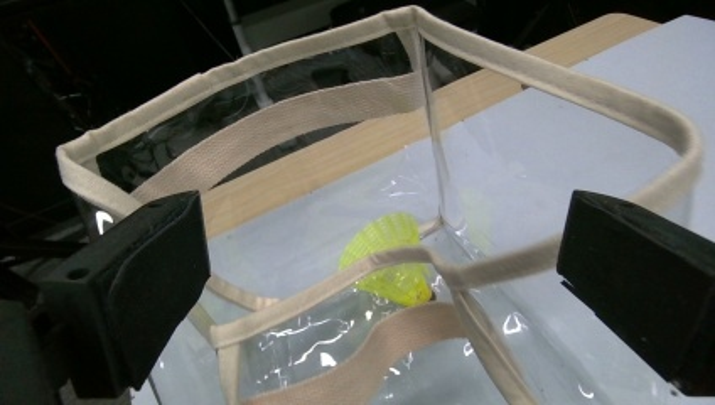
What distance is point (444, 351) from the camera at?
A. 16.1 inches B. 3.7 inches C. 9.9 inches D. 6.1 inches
C. 9.9 inches
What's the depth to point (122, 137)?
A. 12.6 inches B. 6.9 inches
B. 6.9 inches
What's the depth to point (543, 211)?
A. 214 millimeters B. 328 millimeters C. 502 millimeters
B. 328 millimeters
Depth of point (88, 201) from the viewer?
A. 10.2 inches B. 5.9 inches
B. 5.9 inches
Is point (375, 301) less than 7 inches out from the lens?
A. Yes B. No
B. No
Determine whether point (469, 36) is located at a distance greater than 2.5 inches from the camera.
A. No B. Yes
B. Yes
